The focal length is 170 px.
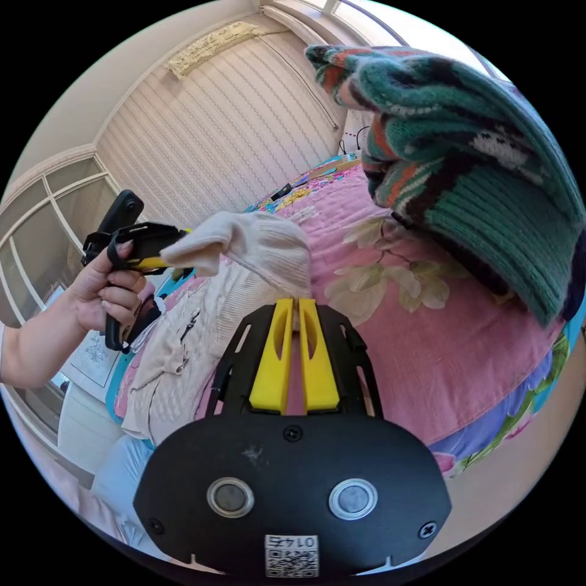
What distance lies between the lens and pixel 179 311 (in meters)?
0.589

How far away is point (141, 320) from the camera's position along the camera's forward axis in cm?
69.0
